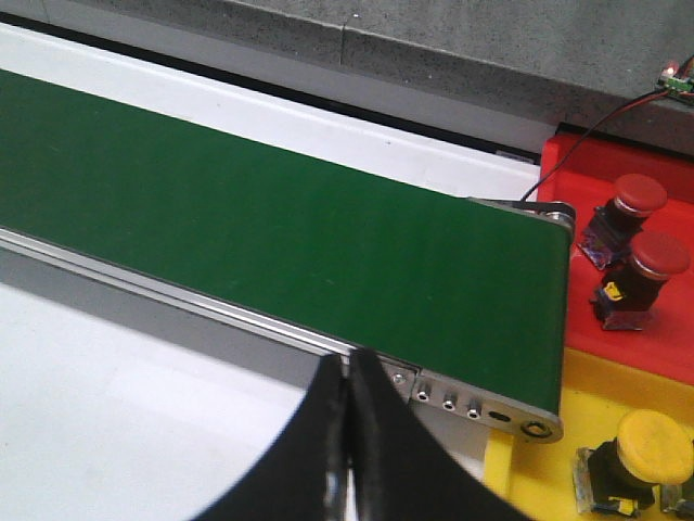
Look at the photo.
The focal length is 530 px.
In which direction and by how much should the end effector translate sideways to align with the red button at pixel column 640, row 192?
Options: left by 21.9 centimetres | right by 21.9 centimetres
right by 21.9 centimetres
Figure out the distance from the fingertips to the red plastic tray at pixel column 662, row 350.
Options: 12.4 centimetres | 37.4 centimetres | 65.1 centimetres | 21.5 centimetres
37.4 centimetres
pointing at the yellow button at pixel column 654, row 447: required horizontal and vertical move
Options: left by 15.3 centimetres and up by 11.9 centimetres | right by 15.3 centimetres and down by 11.9 centimetres | right by 15.3 centimetres and up by 11.9 centimetres | left by 15.3 centimetres and down by 11.9 centimetres
right by 15.3 centimetres and down by 11.9 centimetres
